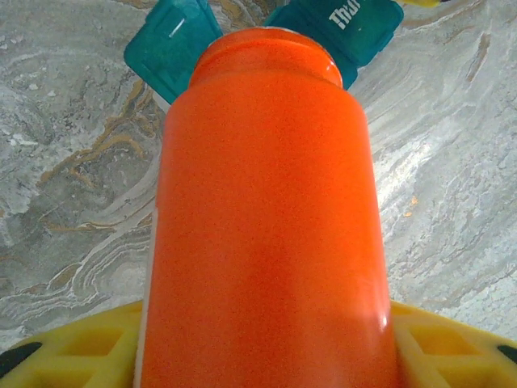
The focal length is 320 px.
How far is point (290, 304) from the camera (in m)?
0.054
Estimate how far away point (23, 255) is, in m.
0.133
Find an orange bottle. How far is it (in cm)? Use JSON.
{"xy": [268, 297], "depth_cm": 5.4}
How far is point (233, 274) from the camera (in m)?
0.055
